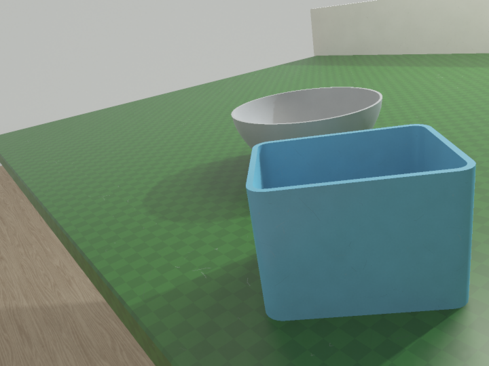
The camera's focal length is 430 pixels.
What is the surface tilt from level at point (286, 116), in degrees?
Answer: roughly 62°
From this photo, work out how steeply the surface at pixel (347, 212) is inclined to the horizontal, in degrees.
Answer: roughly 90°
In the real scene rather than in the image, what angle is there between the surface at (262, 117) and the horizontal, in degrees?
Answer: roughly 66°
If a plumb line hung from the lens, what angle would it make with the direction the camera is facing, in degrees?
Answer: roughly 69°
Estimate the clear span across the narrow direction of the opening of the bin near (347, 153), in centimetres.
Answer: roughly 8.1 centimeters
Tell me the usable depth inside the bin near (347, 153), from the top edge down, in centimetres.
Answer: roughly 7.9 centimeters
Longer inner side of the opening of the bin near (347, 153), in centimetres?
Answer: roughly 11.0 centimeters
